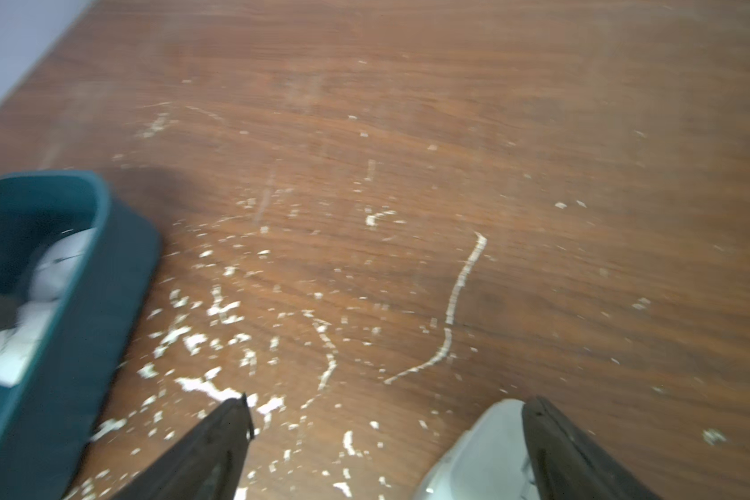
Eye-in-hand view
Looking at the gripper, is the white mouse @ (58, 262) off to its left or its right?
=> Left.
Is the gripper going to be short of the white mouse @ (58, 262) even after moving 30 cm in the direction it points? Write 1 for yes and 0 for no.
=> 0
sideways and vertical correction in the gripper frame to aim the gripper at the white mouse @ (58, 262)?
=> Left by 26.8 cm, then down by 3.3 cm.
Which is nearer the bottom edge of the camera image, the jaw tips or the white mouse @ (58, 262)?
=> The jaw tips.
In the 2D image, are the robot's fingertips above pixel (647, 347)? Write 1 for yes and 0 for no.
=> 0.
